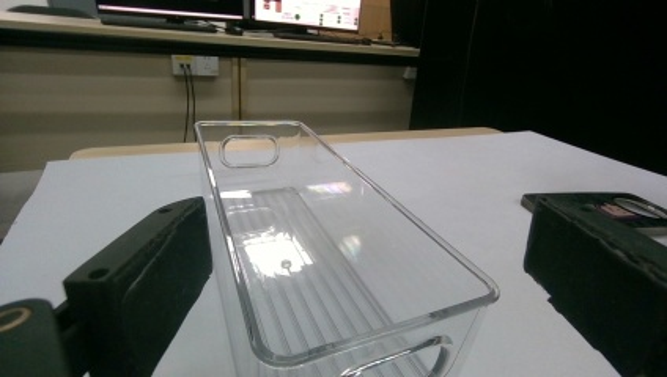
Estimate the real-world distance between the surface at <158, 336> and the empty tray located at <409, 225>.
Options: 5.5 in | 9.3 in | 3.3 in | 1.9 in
5.5 in
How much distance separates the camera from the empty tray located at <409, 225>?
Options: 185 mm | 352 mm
185 mm
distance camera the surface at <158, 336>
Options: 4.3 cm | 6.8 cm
6.8 cm
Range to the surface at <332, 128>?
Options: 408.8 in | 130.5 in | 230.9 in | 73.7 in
73.7 in
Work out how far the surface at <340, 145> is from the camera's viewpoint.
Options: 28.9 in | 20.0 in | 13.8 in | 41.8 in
20.0 in
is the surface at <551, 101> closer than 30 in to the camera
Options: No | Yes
No
